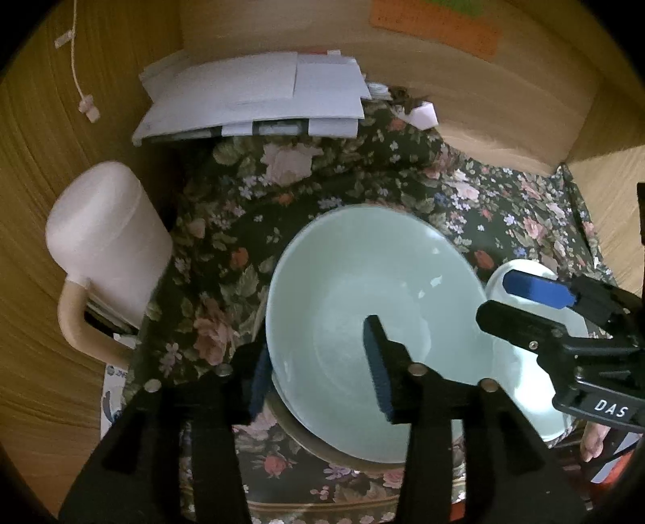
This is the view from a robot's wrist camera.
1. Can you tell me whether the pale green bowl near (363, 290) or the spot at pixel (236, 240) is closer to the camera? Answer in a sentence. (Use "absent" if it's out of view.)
The pale green bowl near (363, 290) is closest.
